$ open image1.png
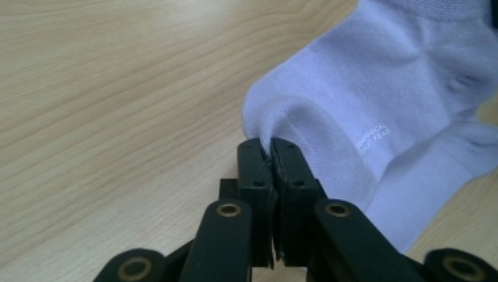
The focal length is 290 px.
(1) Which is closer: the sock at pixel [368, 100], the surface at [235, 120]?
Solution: sock at pixel [368, 100]
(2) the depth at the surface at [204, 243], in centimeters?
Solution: 6.1
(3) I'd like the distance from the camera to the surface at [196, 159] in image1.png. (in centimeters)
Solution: 18.1
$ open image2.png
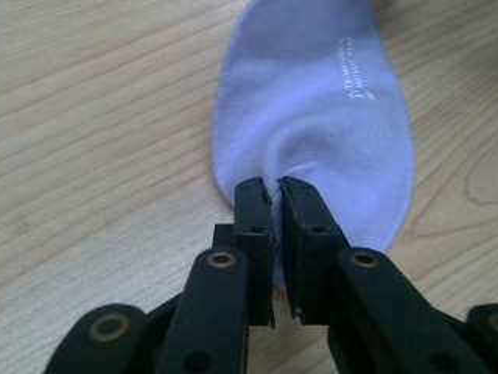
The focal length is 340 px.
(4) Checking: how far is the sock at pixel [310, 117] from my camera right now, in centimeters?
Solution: 10.9
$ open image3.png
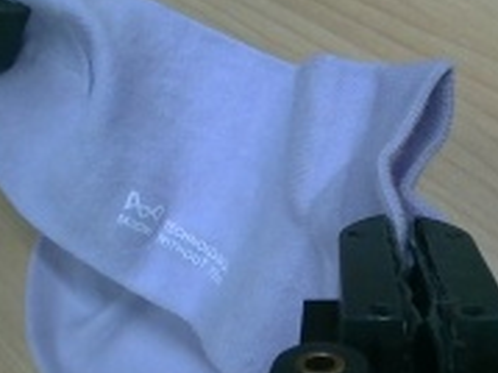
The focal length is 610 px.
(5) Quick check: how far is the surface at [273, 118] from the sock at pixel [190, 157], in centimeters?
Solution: 2.7
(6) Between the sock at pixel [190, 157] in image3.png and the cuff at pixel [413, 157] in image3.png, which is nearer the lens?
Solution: cuff
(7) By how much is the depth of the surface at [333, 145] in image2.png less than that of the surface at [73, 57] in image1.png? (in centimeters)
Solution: 9.4
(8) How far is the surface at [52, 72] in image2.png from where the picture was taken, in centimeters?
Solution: 13.9
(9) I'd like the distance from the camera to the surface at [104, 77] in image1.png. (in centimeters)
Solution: 19.7
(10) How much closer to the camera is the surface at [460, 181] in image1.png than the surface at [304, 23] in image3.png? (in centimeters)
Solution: 6.2
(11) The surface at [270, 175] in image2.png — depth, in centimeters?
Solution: 9.6
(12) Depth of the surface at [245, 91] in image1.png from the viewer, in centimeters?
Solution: 21.3
